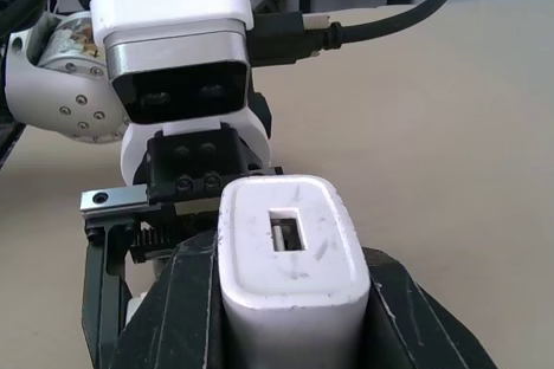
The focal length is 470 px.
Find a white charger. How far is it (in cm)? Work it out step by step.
Pixel: (295, 277)
Opposite edges: (229, 330), (361, 323)
Apparent span = √((361 − 229)² + (330 − 323)²) = 132 px
Real span ≈ 2.0 cm
Depth = focal length × real span ÷ apparent span = 470 × 2.0 ÷ 132 = 7.1 cm
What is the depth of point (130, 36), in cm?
13.5
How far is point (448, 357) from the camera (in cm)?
6.1
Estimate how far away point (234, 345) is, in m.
0.072
